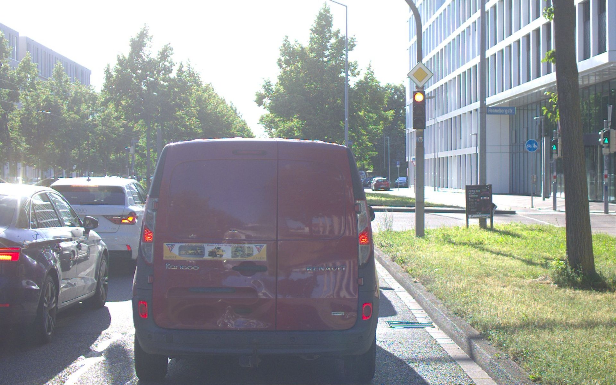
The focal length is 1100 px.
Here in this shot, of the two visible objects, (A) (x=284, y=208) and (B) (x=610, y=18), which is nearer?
(A) (x=284, y=208)

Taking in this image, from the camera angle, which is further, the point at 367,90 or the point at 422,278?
the point at 367,90

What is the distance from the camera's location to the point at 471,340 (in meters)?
9.84

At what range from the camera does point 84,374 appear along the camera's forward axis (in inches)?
332

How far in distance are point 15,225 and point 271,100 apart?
60.5 m

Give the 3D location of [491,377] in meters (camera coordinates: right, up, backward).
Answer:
(1.46, -1.47, -8.65)

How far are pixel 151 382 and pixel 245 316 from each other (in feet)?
3.04

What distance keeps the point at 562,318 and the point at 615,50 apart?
42.9m

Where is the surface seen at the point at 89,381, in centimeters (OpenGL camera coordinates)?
(-160, -141, -811)

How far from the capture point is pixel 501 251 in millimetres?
19472

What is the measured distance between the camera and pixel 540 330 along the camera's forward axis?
983cm

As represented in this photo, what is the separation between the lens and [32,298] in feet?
30.0

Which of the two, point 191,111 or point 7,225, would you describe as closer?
point 7,225

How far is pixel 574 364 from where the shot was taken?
8065 mm

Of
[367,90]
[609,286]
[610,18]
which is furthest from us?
[367,90]

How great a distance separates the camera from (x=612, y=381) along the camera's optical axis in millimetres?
7377

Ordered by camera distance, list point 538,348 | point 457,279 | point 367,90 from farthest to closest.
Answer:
point 367,90 → point 457,279 → point 538,348

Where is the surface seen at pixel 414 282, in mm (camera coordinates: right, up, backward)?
(1460, -1250, -14782)

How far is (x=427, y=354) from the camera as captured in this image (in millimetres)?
9675

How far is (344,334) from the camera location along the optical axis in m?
7.50

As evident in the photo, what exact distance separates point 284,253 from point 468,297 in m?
5.41

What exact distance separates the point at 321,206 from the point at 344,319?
2.55ft

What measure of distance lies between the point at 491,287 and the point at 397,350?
3928 millimetres
